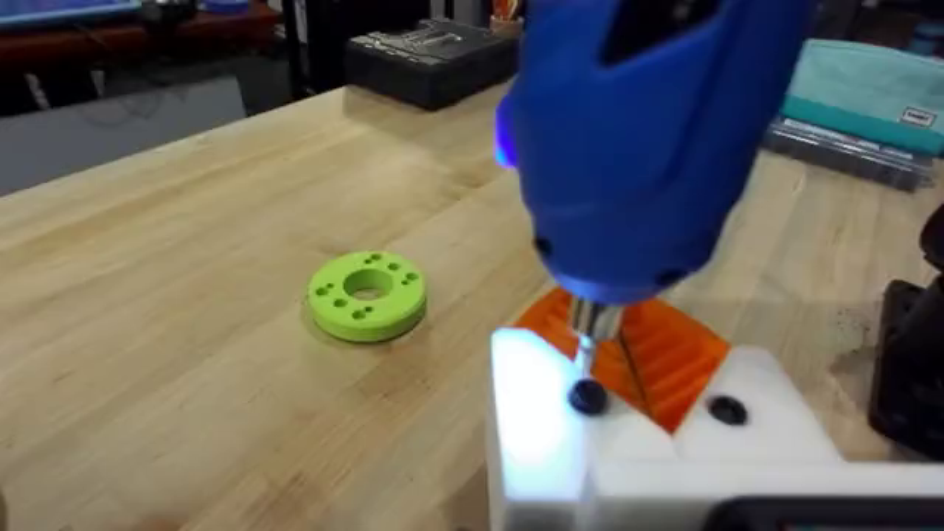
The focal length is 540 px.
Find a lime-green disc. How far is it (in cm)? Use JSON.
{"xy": [369, 285], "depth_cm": 42.9}
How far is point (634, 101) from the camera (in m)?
0.080
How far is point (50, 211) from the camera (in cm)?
48.6
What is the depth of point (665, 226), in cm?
9.2
